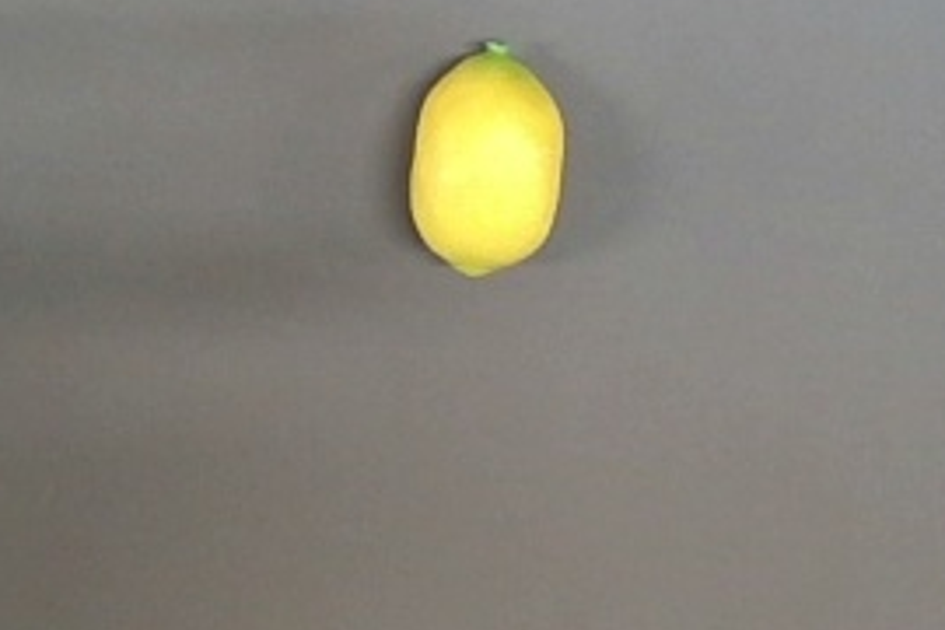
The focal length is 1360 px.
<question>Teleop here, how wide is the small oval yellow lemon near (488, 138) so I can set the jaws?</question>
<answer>around 5.7 centimeters</answer>
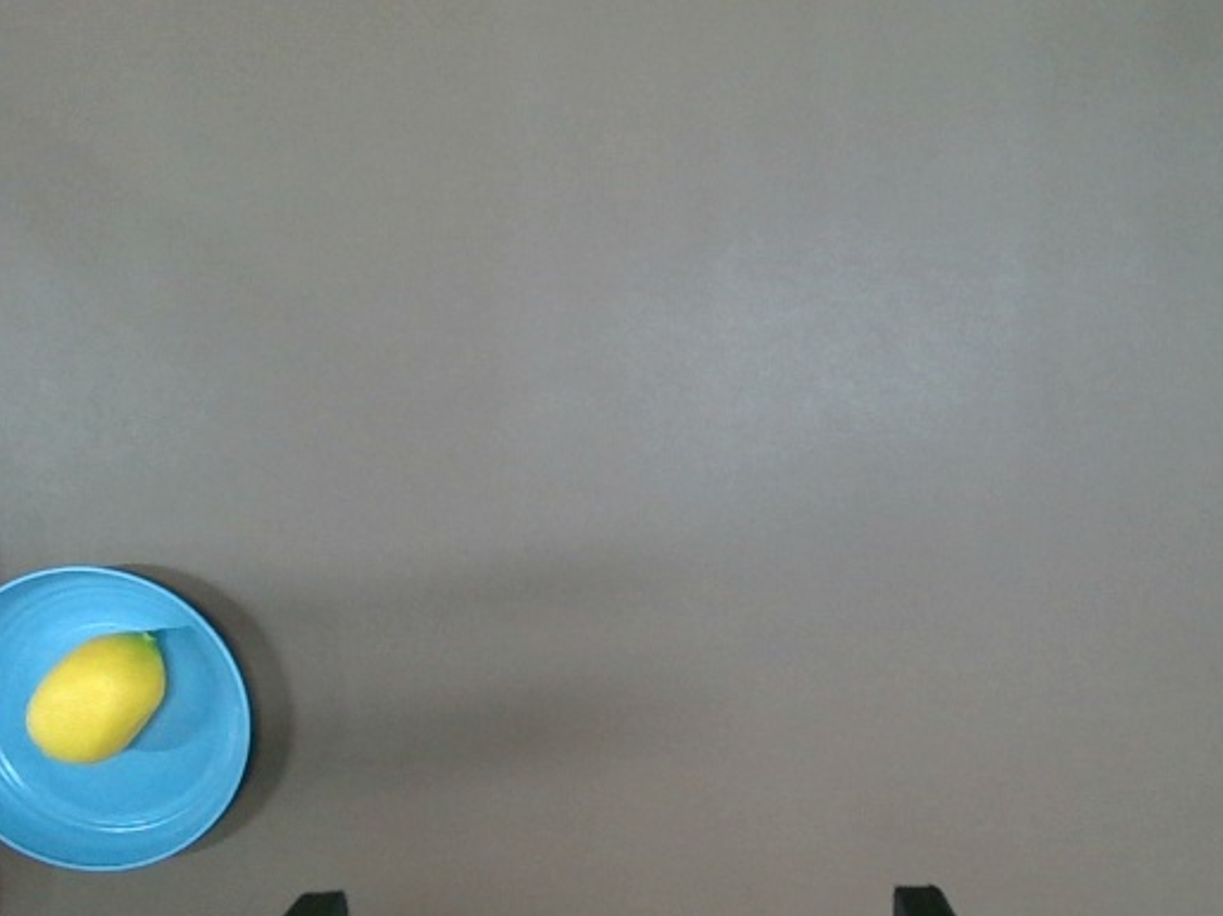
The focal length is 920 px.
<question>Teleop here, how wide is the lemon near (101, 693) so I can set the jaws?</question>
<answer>around 6.1 centimeters</answer>
